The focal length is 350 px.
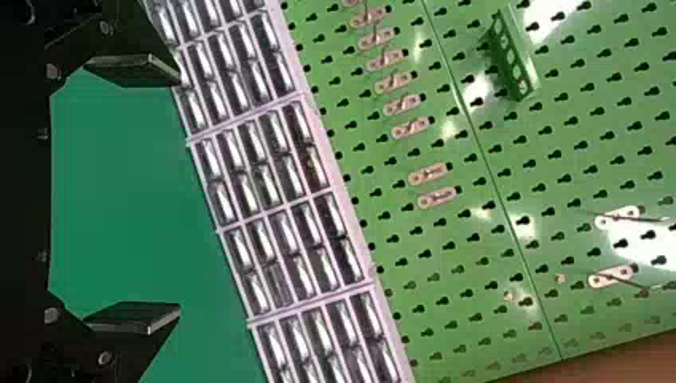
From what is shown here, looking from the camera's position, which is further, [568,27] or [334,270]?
[568,27]

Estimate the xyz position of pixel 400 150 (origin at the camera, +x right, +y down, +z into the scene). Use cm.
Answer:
(12.4, -8.9, 70.1)

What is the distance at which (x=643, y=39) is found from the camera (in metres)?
0.638

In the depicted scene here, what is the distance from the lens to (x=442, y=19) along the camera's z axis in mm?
691

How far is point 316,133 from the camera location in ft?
2.044

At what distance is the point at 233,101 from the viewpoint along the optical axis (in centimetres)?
59.2

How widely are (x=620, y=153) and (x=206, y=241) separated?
0.764m

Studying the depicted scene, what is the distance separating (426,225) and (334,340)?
288 millimetres

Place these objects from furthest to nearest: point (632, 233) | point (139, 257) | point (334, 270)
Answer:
point (632, 233), point (334, 270), point (139, 257)

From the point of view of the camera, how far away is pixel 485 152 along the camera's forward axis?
67.7cm

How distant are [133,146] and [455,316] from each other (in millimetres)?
639

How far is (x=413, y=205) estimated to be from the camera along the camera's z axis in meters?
0.695

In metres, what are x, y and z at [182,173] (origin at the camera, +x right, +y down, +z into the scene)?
(-0.258, -0.035, 0.563)

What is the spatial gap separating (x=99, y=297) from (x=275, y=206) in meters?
0.275

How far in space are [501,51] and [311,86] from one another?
37.7cm

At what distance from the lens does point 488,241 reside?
0.674 m

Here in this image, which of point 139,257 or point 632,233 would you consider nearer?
point 139,257

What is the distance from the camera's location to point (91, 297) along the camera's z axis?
355 mm

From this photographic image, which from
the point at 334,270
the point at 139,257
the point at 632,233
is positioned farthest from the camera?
the point at 632,233

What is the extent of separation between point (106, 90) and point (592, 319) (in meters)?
0.907

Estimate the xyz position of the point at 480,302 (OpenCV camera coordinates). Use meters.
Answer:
(0.278, 0.212, 0.675)

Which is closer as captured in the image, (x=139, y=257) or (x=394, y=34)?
(x=139, y=257)

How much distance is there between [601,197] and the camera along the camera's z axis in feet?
2.134
